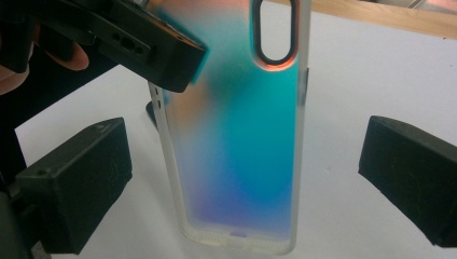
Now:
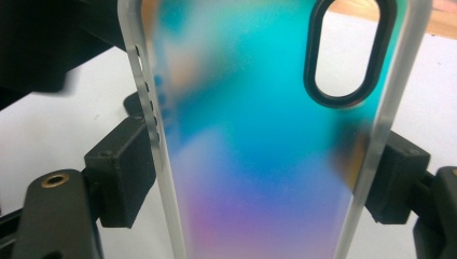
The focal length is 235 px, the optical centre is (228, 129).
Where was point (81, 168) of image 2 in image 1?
hidden
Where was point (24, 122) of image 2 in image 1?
[56, 127]
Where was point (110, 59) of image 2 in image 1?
hidden
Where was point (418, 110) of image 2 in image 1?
[431, 111]
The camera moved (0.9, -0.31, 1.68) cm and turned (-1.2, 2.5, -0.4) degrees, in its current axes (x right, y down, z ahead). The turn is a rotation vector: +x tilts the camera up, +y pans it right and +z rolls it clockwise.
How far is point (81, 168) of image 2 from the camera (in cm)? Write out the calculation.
In image 1: hidden, so can't triangulate
Depth by eye ≈ 26.3 cm
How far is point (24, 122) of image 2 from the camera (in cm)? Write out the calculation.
In image 1: (56, 127)
Lens distortion: small
With the camera's turn undone = (56, 127) rotated by (1.2, -2.5, 0.4) degrees = (40, 121)
Parallax in x = 40 - 24 = 16 px
Pixels from centre = 40 - 228 = -188 px
Depth = (focal length · move right - pixels from centre · move ahead) / parallax = (235 · 0.9 - (-188) · 1.68) / 16 = (211.5 - (-315.84)) / 16 = 527.34 / 16 = 33.0 cm
